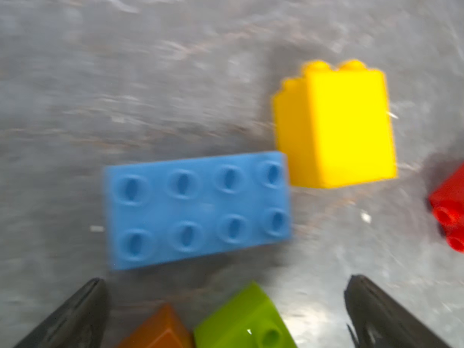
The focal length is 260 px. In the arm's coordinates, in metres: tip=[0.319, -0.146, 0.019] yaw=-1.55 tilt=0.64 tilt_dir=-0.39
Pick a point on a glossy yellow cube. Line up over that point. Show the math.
Glossy yellow cube: at (334, 128)
Spot straight below the gripper: (217, 284)
Gap right in the image ≈ 0.034 m
Gap up in the image ≈ 0.057 m
Image right, in the arm's axes = (cos(yaw), sin(yaw)) = (cos(-1.55), sin(-1.55)) = (0.021, -1.000)
Image up, in the arm's axes = (-sin(yaw), cos(yaw)) = (1.000, 0.021)
Move = gap right × image right + gap up × image up = 0.034 × (0.021, -1.000) + 0.057 × (1.000, 0.021) = (0.058, -0.033) m
Target = tip + move = (0.319, -0.146) + (0.058, -0.033) = (0.377, -0.179) m
Distance to move = √(0.058² + (-0.033)²) = 0.067 m
Lined up before the move (within 0.02 m)? 0.067 ≥ 0.02, so no
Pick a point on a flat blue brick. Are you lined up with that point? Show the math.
Flat blue brick: at (198, 210)
Spot straight below the gripper: (217, 284)
Gap right in the image ≈ -0.012 m
Gap up in the image ≈ 0.031 m
Image right, in the arm's axes = (cos(yaw), sin(yaw)) = (cos(-1.55), sin(-1.55)) = (0.021, -1.000)
Image up, in the arm's axes = (-sin(yaw), cos(yaw)) = (1.000, 0.021)
Move = gap right × image right + gap up × image up = -0.012 × (0.021, -1.000) + 0.031 × (1.000, 0.021) = (0.031, 0.013) m
Target = tip + move = (0.319, -0.146) + (0.031, 0.013) = (0.350, -0.133) m
Distance to move = √(0.031² + 0.013²) = 0.034 m
Lined up (within 0.02 m)? 0.034 ≥ 0.02, so no
